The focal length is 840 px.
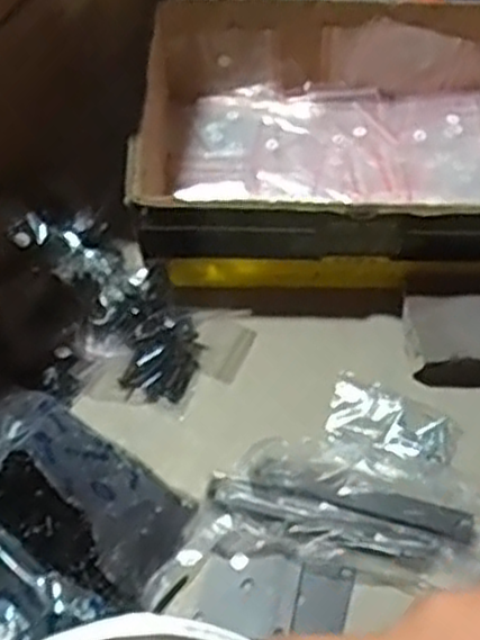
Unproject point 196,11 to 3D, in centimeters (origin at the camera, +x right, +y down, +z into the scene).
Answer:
(-3.4, -24.2, 67.9)

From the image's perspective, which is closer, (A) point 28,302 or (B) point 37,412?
(B) point 37,412

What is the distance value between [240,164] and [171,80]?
9.4 cm

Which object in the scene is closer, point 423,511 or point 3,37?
point 423,511

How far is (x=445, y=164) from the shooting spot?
26.79 inches

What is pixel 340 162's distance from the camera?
67.3cm

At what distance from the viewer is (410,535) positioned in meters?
0.509

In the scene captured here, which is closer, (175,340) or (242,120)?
(175,340)

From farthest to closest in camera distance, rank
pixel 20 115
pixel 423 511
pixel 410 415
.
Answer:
1. pixel 20 115
2. pixel 410 415
3. pixel 423 511

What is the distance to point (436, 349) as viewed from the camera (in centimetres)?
58.0

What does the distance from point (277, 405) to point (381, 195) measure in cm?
19.0

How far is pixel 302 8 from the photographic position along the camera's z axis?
2.193 feet

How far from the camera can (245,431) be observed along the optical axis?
581 mm

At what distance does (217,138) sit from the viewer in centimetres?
70.5

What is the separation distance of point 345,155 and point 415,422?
228 mm

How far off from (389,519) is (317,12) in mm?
397

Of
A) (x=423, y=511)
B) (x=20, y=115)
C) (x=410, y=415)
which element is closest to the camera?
(x=423, y=511)

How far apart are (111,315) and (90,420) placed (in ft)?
0.248

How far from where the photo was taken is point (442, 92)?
72.2 cm

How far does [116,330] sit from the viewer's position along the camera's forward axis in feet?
1.960

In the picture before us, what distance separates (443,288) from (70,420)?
10.94 inches

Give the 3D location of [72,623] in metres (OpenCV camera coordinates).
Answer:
(-0.090, 0.163, 0.449)

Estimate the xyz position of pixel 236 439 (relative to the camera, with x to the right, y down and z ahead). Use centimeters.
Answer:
(-0.2, 8.2, 57.7)
